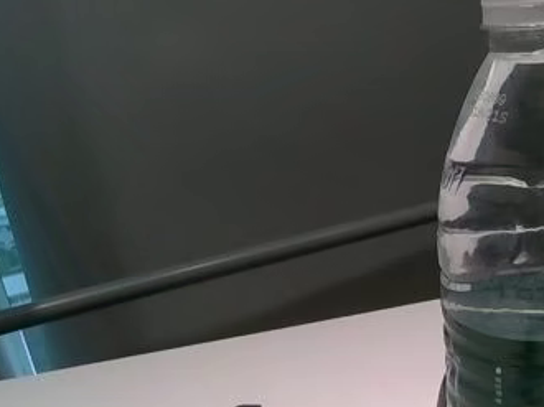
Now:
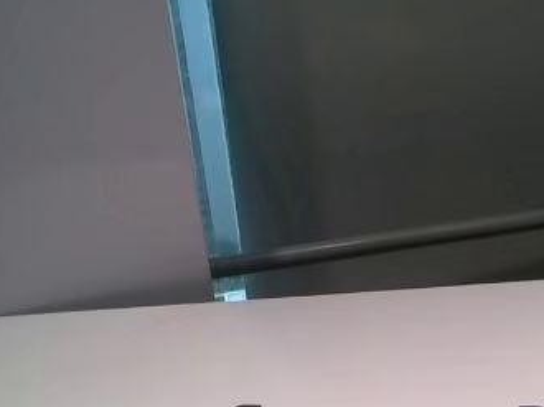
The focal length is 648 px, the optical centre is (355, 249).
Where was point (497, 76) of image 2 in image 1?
[300, 82]
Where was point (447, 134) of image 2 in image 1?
[253, 149]
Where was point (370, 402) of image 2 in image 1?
out of view
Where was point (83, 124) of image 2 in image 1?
out of view
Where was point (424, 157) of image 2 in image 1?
[230, 176]
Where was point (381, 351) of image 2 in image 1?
out of view
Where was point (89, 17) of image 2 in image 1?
out of view
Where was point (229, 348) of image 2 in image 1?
out of view
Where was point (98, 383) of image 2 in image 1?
out of view
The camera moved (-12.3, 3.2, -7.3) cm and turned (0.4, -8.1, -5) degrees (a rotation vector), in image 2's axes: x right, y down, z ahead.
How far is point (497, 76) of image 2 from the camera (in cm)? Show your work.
In image 1: (300, 82)
Lens distortion: small
With the camera's turn undone = (300, 82) rotated by (-0.4, 8.1, 5) degrees = (406, 87)
Parallax in x = 406 - 497 = -91 px
Pixels from centre = 406 - 355 = 51 px
Depth = (focal length × move right - pixels from centre × move ahead) / parallax = (648 × (-12.3) - 51 × (-7.3)) / (-91) = (-7970.4 - (-372.3)) / (-91) = -7598.1 / (-91) = 83.5 cm
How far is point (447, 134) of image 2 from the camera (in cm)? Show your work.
In image 1: (253, 149)
Lens distortion: small
With the camera's turn undone = (253, 149) rotated by (-0.4, 8.1, 5) degrees = (354, 150)
Parallax in x = 354 - 447 = -93 px
Pixels from centre = 354 - 355 = -1 px
Depth = (focal length × move right - pixels from centre × move ahead) / parallax = (648 × (-12.3) - (-1) × (-7.3)) / (-93) = (-7970.4 - 7.3) / (-93) = -7977.7 / (-93) = 85.8 cm
